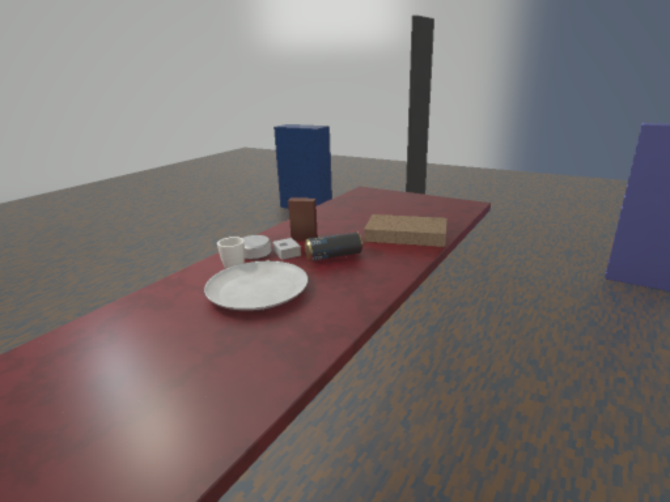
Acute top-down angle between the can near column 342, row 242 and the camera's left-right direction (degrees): 18
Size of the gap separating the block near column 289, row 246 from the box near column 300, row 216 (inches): 1.7
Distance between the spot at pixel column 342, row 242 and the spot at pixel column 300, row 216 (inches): 6.5
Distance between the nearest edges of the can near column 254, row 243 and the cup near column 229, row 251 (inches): 0.7
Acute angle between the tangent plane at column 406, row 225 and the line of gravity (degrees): 89
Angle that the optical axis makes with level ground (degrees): 23
